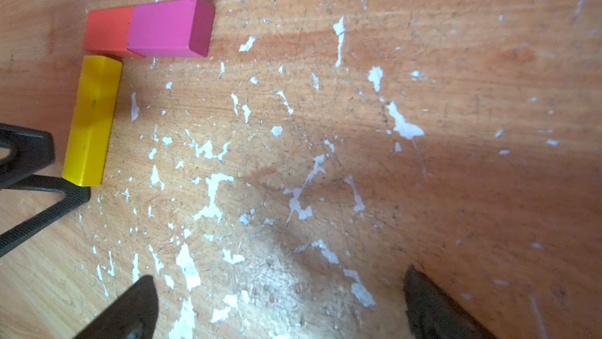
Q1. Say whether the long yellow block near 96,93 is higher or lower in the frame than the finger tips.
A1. Higher

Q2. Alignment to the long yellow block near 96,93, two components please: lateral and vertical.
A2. 0.140 m to the left, then 0.030 m up

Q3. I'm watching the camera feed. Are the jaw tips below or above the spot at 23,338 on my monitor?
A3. Above

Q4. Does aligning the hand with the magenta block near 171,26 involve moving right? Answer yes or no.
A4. No

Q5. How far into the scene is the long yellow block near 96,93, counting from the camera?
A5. 0.195 m

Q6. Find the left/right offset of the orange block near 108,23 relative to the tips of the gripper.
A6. 0.130 m to the left

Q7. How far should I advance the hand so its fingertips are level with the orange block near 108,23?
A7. 0.146 m

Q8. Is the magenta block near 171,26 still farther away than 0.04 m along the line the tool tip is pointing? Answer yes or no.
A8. Yes

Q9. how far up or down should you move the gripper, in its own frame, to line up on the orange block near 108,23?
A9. 0.073 m up

